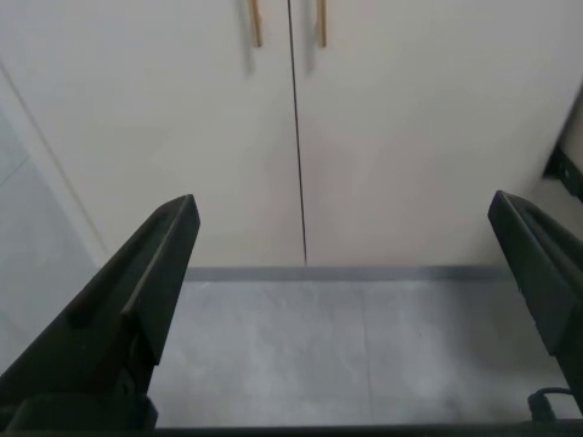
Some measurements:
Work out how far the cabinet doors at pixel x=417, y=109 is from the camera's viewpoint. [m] around 0.581m
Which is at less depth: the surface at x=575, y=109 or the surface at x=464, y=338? the surface at x=575, y=109
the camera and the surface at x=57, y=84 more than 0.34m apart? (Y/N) Y
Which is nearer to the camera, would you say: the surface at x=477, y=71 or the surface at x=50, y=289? the surface at x=477, y=71
